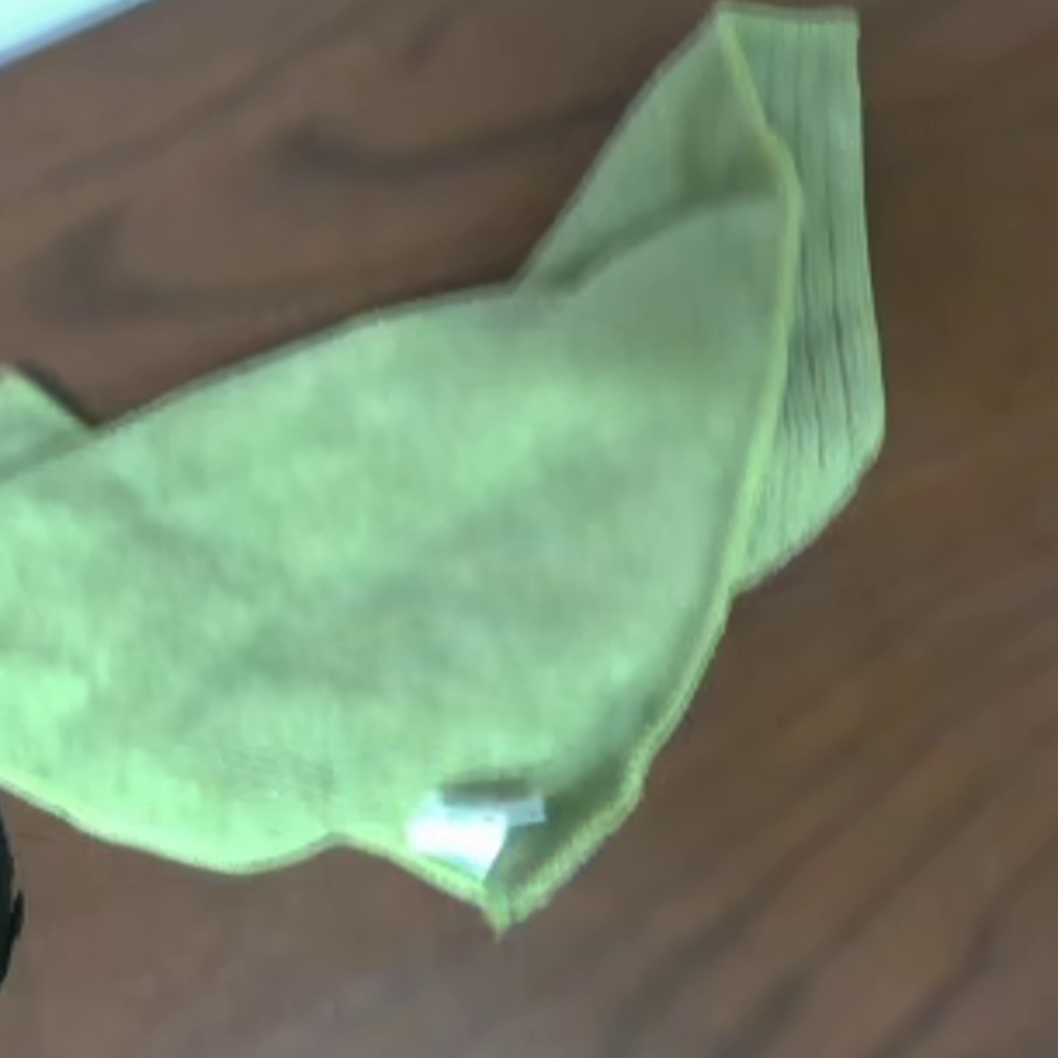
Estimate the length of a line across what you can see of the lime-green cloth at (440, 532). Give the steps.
Real span ~ 14.1 cm
Edges: (337, 328), (598, 842)
Apparent span = sqrt((598 - 337)**2 + (842 - 328)**2) = 576 px
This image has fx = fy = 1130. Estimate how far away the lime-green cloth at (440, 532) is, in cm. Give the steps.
Distance from the camera = focal length * real span / apparent span = 1130 * 14.1 / 576 = 27.7 cm
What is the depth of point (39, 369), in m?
0.306
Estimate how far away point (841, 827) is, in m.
0.258
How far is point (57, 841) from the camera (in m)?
0.275
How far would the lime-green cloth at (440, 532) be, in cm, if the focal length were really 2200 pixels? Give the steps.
Distance from the camera = focal length * real span / apparent span = 2200 * 14.1 / 576 = 53.9 cm
